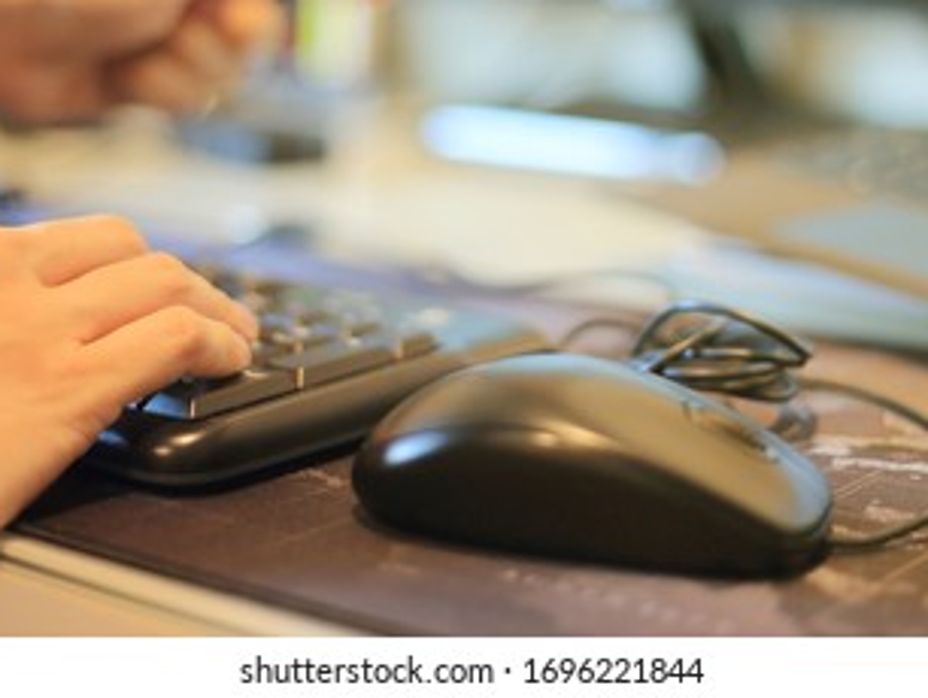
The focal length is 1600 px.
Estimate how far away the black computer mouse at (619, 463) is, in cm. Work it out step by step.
Edge pixels: (354, 457), (830, 524)
Real size ≈ 12.4 cm
Size in pixels = √((830 − 354)² + (524 − 457)²) = 481 px
Distance = focal length × real size ÷ size in pixels = 1600 × 12.4 ÷ 481 = 41.2 cm
